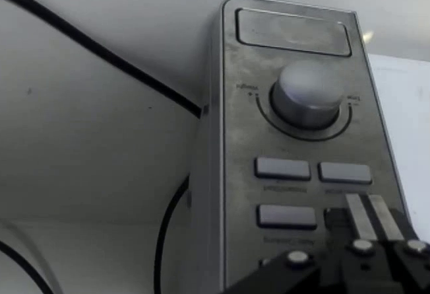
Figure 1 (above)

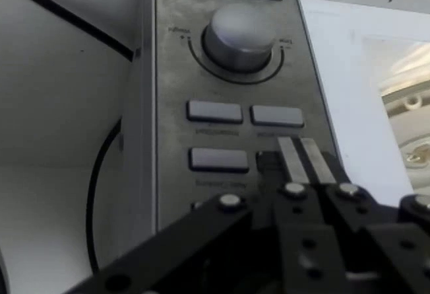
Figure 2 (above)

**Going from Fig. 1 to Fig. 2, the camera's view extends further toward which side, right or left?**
right

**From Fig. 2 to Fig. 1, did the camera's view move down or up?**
up

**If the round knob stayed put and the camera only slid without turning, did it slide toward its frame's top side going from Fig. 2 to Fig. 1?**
yes

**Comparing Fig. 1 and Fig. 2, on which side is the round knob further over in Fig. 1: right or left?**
right

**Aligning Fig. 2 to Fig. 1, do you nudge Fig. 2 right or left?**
right

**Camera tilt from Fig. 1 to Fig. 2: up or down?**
down

